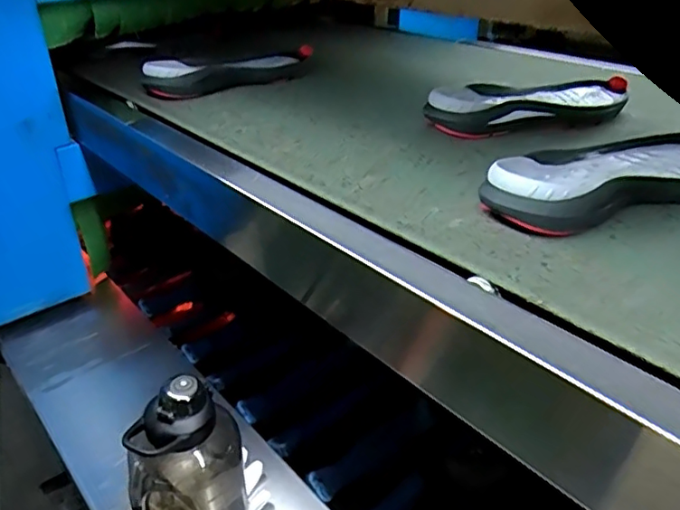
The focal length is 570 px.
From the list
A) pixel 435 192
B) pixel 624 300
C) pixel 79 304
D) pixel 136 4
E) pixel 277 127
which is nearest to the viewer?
pixel 624 300

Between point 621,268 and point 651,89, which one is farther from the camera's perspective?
point 651,89

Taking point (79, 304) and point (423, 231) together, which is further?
point (79, 304)

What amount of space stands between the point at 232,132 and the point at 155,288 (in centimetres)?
67.0

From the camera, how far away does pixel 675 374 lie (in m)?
0.367

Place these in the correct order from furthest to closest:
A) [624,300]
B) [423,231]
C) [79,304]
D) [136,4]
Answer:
[79,304] → [136,4] → [423,231] → [624,300]

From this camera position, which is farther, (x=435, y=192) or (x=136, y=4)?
(x=136, y=4)

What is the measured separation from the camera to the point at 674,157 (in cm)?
60.8

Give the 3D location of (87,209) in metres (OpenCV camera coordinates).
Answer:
(-0.461, -0.083, 1.027)

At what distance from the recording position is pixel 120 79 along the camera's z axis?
1.026m

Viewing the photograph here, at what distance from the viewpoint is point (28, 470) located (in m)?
1.151

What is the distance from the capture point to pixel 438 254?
49.6 centimetres

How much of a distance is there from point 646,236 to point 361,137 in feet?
1.136

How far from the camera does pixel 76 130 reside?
0.919 meters

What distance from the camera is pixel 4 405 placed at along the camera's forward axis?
3.488ft

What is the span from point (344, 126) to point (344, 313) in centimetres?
24.7

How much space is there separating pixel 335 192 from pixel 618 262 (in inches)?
10.59

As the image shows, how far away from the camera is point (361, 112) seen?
0.804 metres

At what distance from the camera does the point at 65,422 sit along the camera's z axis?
871mm

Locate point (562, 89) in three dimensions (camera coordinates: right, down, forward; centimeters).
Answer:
(30.7, -22.9, 80.4)

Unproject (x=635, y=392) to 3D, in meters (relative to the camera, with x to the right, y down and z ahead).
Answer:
(0.173, 0.081, 0.344)

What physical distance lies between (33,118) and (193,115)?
29.1 centimetres

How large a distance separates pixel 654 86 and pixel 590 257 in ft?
1.564
